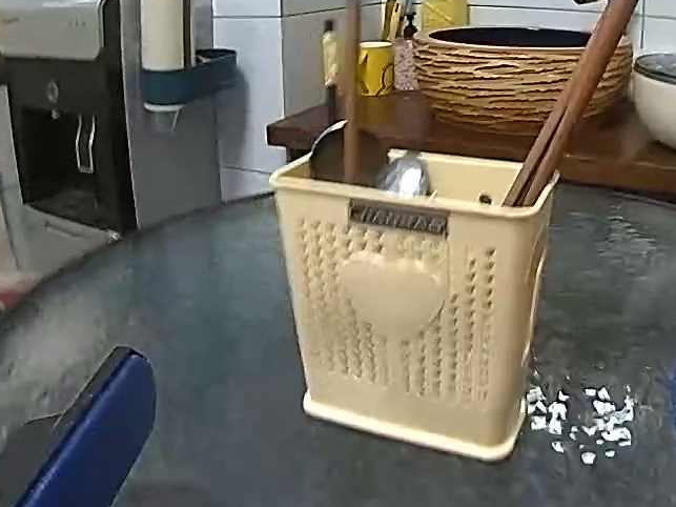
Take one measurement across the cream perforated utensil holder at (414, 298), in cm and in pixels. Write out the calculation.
Actual size: about 13.4 cm
Edges: (290, 281), (533, 316)
Size in the image = sqrt((533 - 290)^2 + (316 - 281)^2) = 246 px
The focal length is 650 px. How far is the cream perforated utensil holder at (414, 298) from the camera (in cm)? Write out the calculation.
Distance = focal length * actual size / size in the image = 650 * 13.4 / 246 = 35.4 cm
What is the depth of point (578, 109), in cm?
33.0
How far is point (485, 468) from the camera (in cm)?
33.6
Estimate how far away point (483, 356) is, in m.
0.32
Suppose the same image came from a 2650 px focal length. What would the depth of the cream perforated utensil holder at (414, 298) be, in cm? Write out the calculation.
Distance = focal length * actual size / size in the image = 2650 * 13.4 / 246 = 144.3 cm
